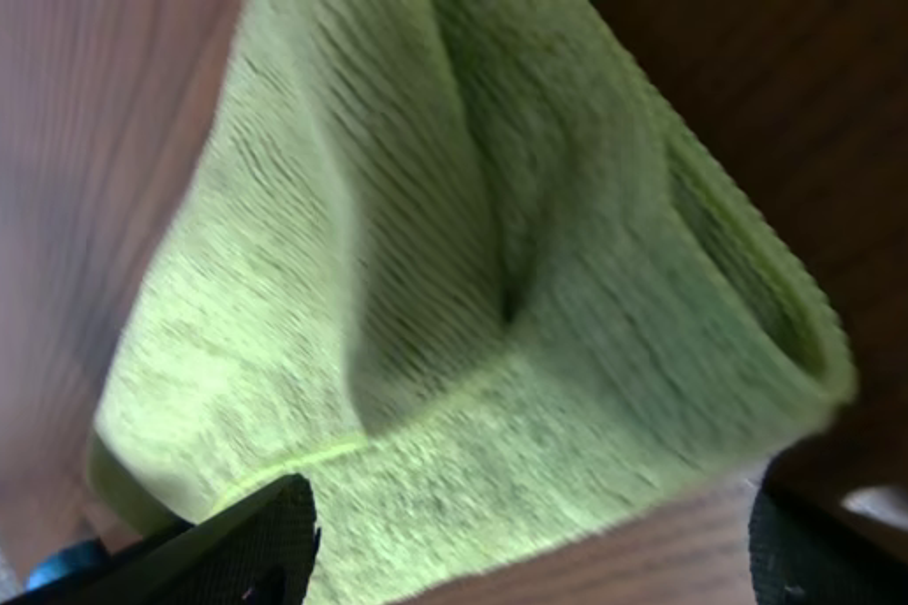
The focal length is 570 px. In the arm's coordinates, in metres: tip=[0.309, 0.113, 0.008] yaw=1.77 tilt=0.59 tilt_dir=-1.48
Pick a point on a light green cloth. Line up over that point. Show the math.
Light green cloth: pixel (484, 319)
Going straight down, the gripper lands at: (563, 489)
Error right in the image: about -0.014 m
Error up in the image: about 0.031 m
Image right, in the arm's axes = (cos(yaw), sin(yaw)) = (cos(1.77), sin(1.77)) = (-0.198, 0.980)
Image up, in the arm's axes = (-sin(yaw), cos(yaw)) = (-0.980, -0.198)
Move = error right * image right + error up * image up = -0.014 * (-0.198, 0.980) + 0.031 * (-0.980, -0.198) = (-0.028, -0.020) m
Target = tip + move = (0.309, 0.113) + (-0.028, -0.020) = (0.281, 0.093) m
Distance to move = sqrt((-0.028)^2 + (-0.020)^2) = 0.034 m
Lined up already (within 0.02 m)? 0.034 >= 0.02, so no
